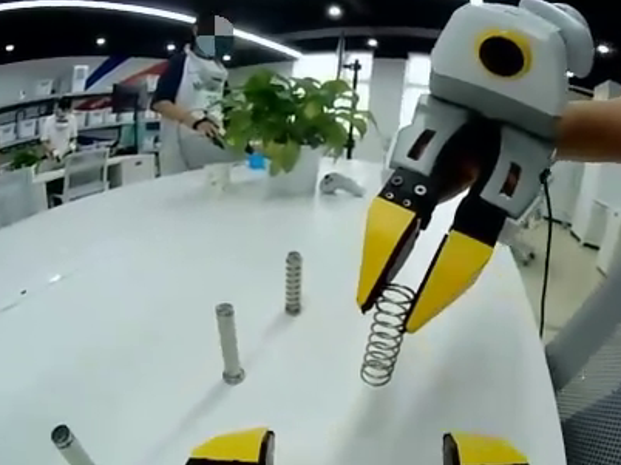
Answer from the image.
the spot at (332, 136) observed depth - 79 cm
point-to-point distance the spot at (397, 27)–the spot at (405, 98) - 117 cm
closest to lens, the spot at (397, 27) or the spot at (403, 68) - the spot at (397, 27)
